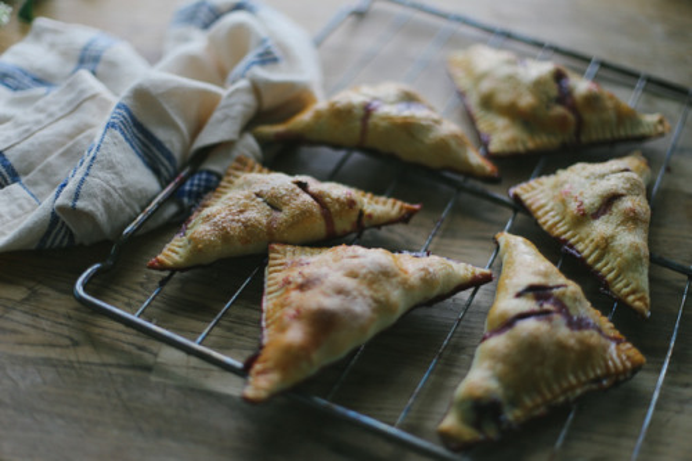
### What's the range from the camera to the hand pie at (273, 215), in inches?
19.9 in.

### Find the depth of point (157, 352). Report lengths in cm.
The camera is 47.9 cm from point (157, 352).

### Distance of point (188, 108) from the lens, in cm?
Close to 56.1 cm.

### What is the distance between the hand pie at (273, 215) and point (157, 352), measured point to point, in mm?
Close to 88 mm.

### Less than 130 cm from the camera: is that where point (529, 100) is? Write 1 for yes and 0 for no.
1

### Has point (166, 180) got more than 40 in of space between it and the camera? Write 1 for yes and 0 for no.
0

